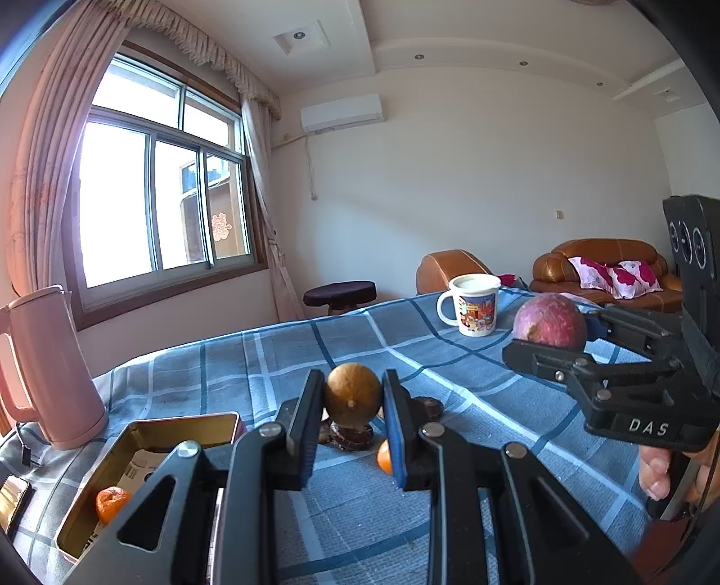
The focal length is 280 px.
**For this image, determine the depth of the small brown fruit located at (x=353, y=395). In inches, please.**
~4.1 inches

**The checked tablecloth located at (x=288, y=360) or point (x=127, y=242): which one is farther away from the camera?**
Point (x=127, y=242)

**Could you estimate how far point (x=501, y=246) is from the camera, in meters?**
~2.329 meters

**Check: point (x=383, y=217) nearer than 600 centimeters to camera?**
Yep

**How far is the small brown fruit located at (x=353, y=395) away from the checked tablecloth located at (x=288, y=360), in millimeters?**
~343 millimeters

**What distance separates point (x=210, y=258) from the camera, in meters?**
~1.736 meters

